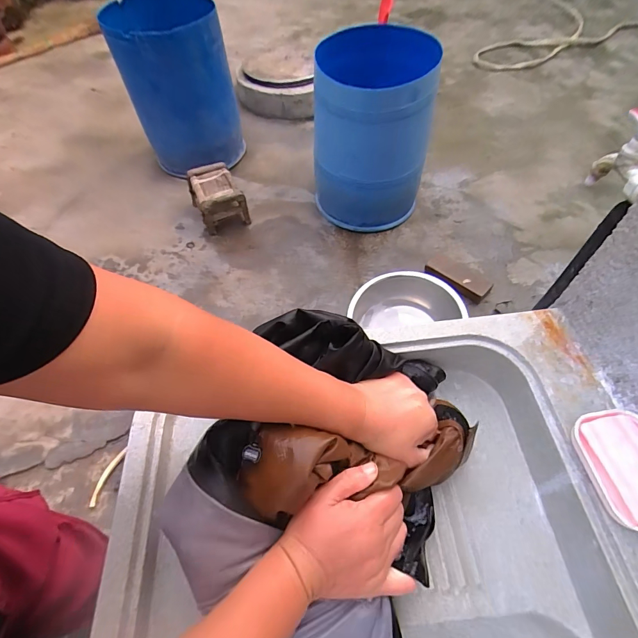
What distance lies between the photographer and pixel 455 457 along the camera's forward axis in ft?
1.352

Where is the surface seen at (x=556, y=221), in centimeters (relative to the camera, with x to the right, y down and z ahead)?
(120.0, -49.0, 184.4)

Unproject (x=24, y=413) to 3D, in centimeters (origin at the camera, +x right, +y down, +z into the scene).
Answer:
(-107.3, 34.4, 133.0)

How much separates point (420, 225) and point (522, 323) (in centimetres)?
146.5

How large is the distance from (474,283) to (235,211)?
1.193 meters

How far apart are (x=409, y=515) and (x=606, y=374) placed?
283 millimetres

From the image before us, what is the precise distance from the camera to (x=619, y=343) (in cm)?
40.5

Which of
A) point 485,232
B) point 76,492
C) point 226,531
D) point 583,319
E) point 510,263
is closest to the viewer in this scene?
point 226,531

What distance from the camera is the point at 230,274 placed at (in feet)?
5.859

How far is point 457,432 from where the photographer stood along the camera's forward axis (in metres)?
0.418

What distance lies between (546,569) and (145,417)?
49.1cm

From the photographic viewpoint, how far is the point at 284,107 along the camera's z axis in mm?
2267

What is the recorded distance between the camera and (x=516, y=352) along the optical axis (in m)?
0.465

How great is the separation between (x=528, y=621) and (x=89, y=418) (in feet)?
4.870

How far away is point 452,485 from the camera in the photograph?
448 millimetres

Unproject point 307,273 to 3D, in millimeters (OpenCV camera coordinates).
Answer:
(-55, -223, 1804)

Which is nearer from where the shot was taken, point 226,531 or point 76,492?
point 226,531

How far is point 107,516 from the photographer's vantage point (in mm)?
1209

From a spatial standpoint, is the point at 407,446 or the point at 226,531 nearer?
the point at 226,531

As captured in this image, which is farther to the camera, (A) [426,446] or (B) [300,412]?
(A) [426,446]

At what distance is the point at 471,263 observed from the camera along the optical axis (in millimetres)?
1649

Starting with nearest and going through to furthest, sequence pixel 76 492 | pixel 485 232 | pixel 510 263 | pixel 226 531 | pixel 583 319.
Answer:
pixel 226 531 < pixel 583 319 < pixel 76 492 < pixel 510 263 < pixel 485 232

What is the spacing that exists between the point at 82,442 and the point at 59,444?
0.073m
